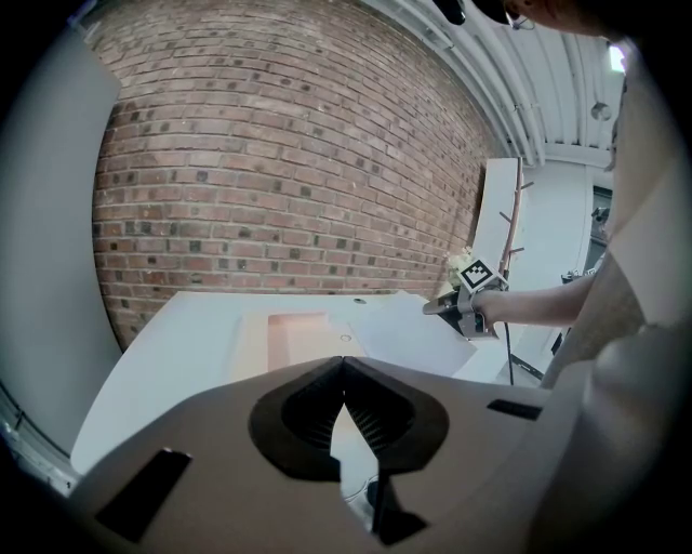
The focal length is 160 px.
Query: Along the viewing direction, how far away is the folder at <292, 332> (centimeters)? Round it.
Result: 42 cm
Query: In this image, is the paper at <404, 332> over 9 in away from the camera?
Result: yes
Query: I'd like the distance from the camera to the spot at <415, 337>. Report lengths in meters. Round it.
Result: 0.37 m
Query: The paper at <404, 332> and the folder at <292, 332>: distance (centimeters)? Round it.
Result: 30 cm
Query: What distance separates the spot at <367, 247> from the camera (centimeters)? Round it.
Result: 76 cm
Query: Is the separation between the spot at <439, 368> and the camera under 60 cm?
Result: yes
